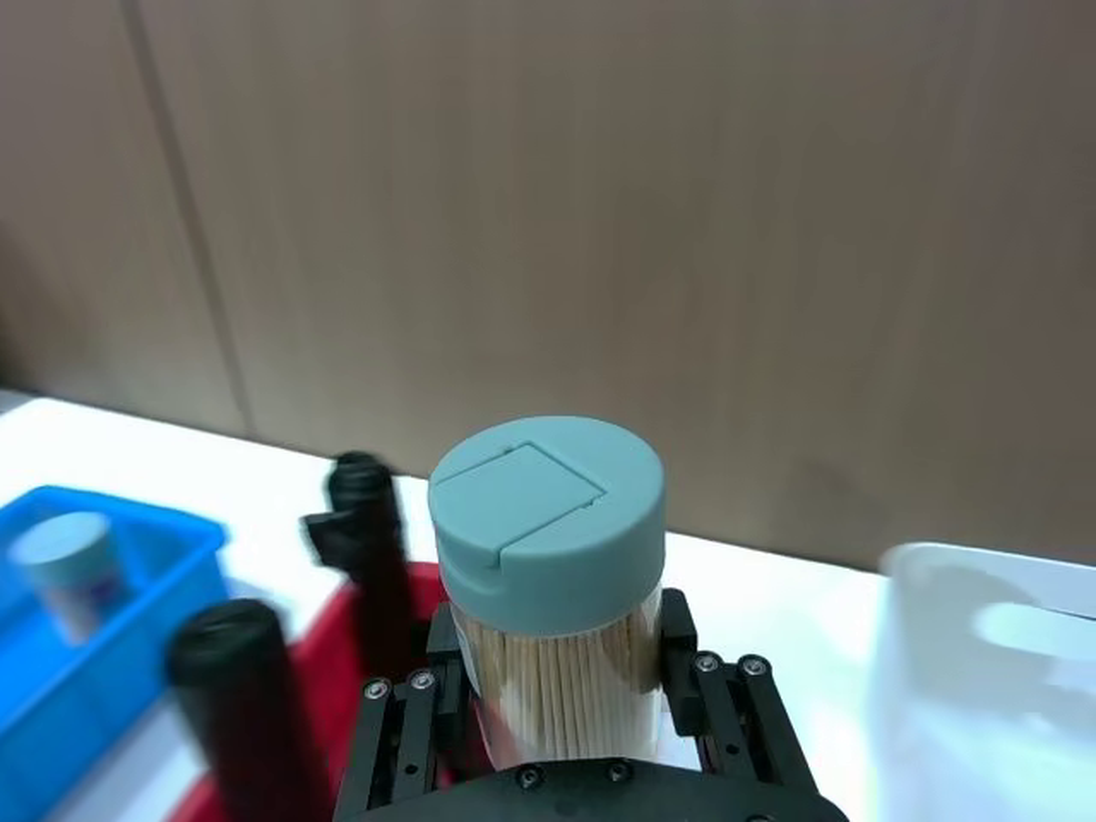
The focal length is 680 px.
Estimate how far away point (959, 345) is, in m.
0.405
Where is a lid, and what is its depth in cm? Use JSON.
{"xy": [545, 504], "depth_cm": 11.9}
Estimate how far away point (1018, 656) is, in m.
0.362
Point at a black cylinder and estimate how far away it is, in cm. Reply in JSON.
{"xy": [230, 668], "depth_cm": 24.2}
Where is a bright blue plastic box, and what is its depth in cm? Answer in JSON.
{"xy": [71, 701], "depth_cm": 35.6}
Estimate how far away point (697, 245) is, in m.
0.433
